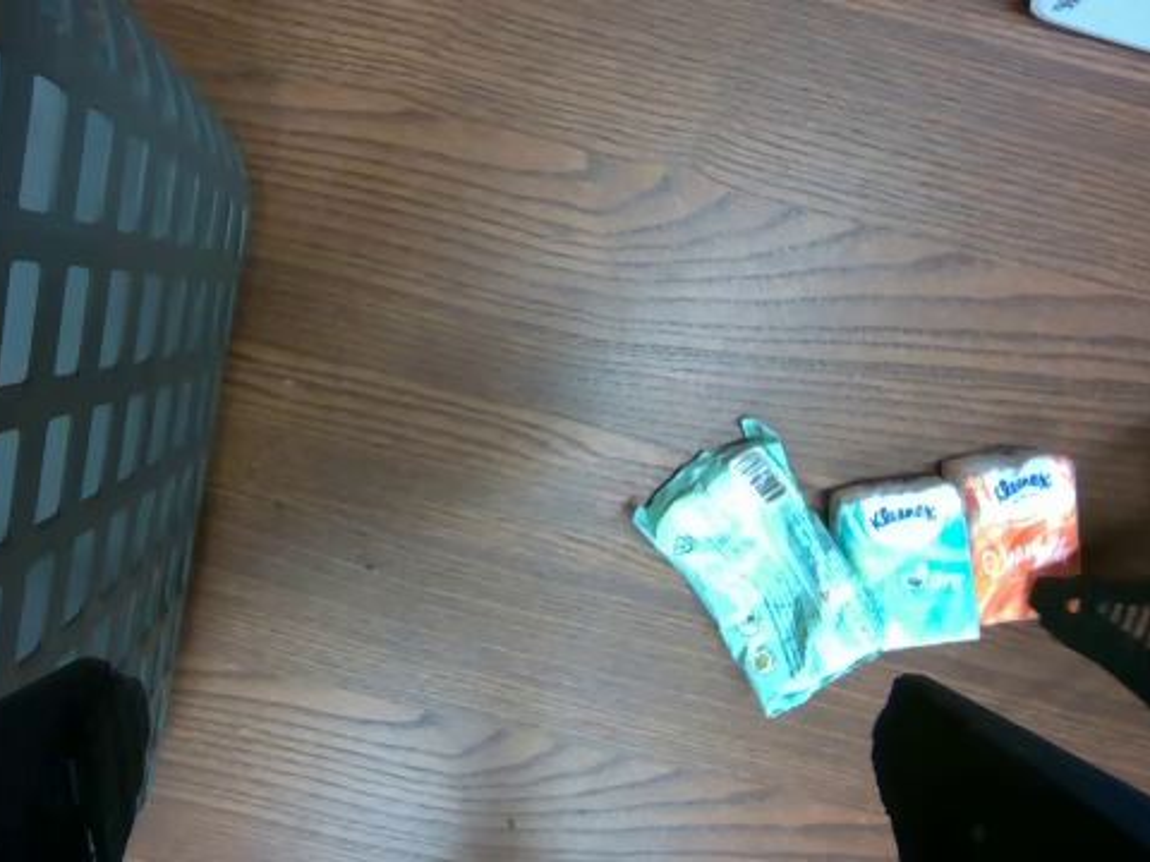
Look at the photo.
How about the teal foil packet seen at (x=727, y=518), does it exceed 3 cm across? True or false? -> true
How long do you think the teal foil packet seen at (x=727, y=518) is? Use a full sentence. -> Physically, the teal foil packet seen at (x=727, y=518) is about 11.7 cm in length.
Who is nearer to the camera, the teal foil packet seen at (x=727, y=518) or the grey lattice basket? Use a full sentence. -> Comparing the teal foil packet seen at (x=727, y=518) and the grey lattice basket, the smaller distance from the camera belongs to the grey lattice basket.
